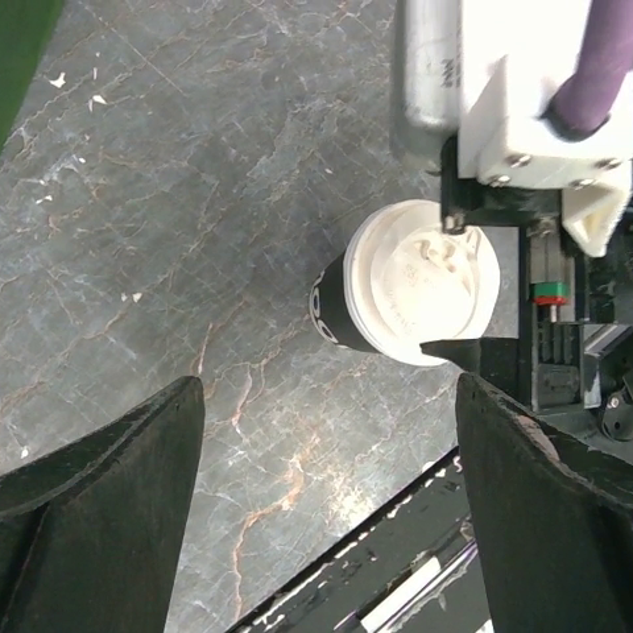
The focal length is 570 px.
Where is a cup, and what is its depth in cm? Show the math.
Location: (405, 293)
Endpoints: (388, 355), (428, 201)
Size in pixels = sqrt((428 - 388)^2 + (355 - 201)^2) = 159 px
Real size: about 8.4 cm
Distance from the camera = focal length * real size / size in pixels = 570 * 8.4 / 159 = 30.1 cm
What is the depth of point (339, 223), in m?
0.415
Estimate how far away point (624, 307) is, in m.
0.165
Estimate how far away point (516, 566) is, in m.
0.100
